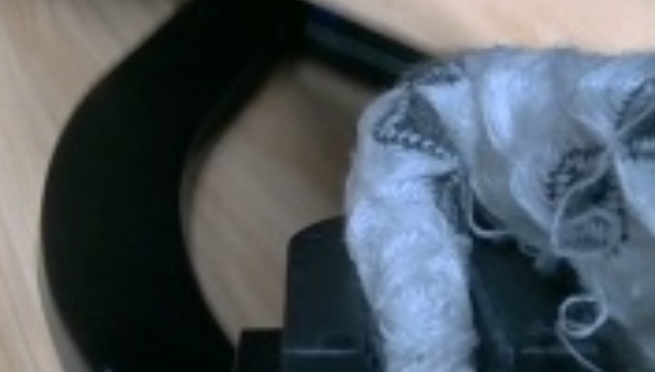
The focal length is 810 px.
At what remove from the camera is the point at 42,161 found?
0.252m

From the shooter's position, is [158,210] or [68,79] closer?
[158,210]

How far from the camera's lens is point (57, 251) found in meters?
0.213

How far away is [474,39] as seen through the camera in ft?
1.286

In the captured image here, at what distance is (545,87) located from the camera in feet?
0.318

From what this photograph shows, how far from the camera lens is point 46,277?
0.209 meters

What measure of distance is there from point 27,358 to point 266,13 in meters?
0.180

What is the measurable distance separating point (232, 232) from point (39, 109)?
0.258ft

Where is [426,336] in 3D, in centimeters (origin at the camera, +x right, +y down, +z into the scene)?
(1.0, 1.6, 8.3)

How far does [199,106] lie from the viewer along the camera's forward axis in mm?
276

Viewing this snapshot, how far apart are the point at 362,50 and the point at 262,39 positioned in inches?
1.69

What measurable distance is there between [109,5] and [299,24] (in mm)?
76

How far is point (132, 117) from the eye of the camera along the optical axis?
0.859ft

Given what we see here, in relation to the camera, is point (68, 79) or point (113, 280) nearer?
point (113, 280)

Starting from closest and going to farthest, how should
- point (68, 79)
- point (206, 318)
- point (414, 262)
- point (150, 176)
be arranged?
1. point (414, 262)
2. point (206, 318)
3. point (150, 176)
4. point (68, 79)

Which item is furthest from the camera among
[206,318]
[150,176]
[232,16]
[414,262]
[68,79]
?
[232,16]

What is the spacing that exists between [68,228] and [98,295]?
0.081 feet

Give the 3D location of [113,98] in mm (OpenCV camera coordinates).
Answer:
(-70, -28, 267)

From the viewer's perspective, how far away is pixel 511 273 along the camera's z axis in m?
0.088

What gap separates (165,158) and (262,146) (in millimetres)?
46

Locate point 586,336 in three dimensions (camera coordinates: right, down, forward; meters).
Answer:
(0.025, 0.015, 0.078)

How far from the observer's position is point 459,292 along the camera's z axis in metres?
0.086

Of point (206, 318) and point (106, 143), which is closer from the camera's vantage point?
point (206, 318)
